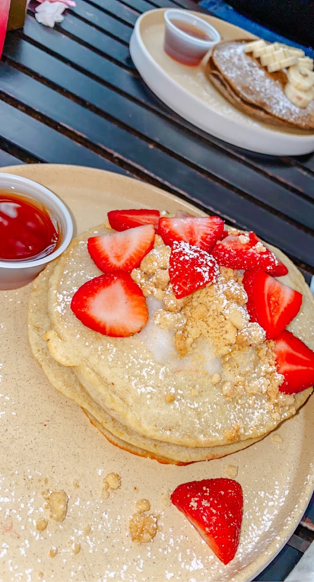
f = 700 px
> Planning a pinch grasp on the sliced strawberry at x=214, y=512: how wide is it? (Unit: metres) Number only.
0.028
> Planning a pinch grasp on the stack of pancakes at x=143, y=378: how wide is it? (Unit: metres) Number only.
0.135
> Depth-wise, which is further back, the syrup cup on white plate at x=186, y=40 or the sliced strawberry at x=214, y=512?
syrup cup on white plate
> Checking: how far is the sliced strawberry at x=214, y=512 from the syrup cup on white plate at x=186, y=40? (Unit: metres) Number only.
0.372
